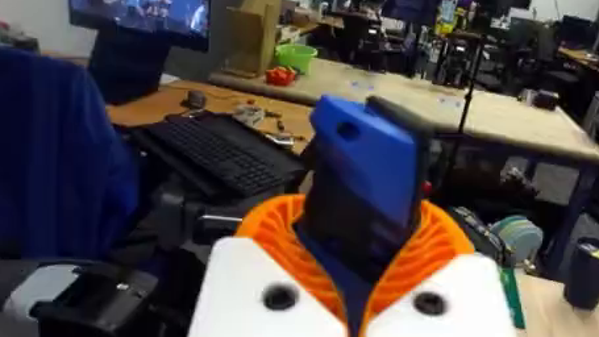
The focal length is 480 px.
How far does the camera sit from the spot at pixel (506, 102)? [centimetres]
Roughly 260.0 centimetres from the viewpoint.

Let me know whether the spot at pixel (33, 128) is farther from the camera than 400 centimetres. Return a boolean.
False

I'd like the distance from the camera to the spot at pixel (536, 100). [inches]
Around 104.0 inches.

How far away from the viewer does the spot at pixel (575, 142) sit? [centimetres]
197.8 centimetres from the camera.

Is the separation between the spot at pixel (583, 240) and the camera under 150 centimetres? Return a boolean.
True

